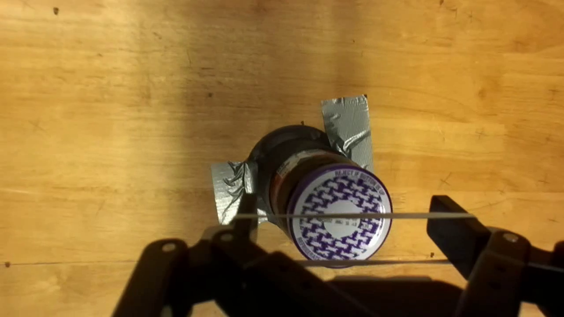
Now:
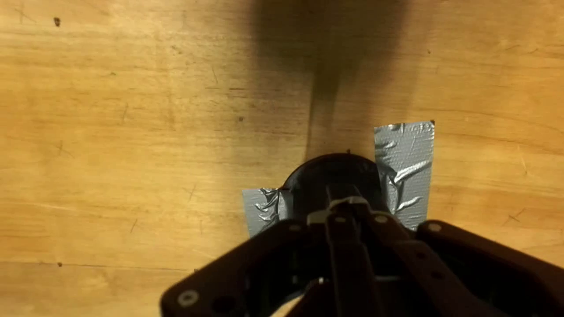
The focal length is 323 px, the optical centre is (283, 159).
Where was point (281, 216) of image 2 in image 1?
[247, 190]
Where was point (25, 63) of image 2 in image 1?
[18, 45]
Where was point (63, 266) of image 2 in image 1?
[11, 266]
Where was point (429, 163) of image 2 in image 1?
[368, 131]
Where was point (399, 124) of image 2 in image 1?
[340, 98]
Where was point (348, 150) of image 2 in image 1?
[302, 122]
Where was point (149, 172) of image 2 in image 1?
[122, 148]
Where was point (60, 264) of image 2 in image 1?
[8, 264]
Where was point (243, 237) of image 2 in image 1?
[210, 216]
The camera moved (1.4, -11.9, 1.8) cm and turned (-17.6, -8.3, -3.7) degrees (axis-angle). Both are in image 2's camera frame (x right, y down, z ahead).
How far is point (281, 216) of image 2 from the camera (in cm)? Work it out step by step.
Match in image 1: (247, 190)
Lens distortion: small
Without the rotation = (247, 190) rotated by (17.6, 8.3, 3.7) degrees = (295, 89)
Shift in y = 89 - 216 = -127 px
Pixels from centre = 89 - 159 = -70 px
Depth = (focal length * move down - pixels from centre * move ahead) / shift = (323 * (-11.9) - (-70) * 1.8) / (-127) = (-3843.7 - (-126)) / (-127) = -3717.7 / (-127) = 29.3 cm
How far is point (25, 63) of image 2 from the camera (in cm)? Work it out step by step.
Match in image 1: (18, 45)
Lens distortion: small
Without the rotation = (18, 45) rotated by (17.6, 8.3, 3.7) degrees = (63, -81)
Shift in y = -81 - 63 = -144 px
Pixels from centre = -81 - 159 = -240 px
Depth = (focal length * move down - pixels from centre * move ahead) / shift = (323 * (-11.9) - (-240) * 1.8) / (-144) = (-3843.7 - (-432)) / (-144) = -3411.7 / (-144) = 23.7 cm
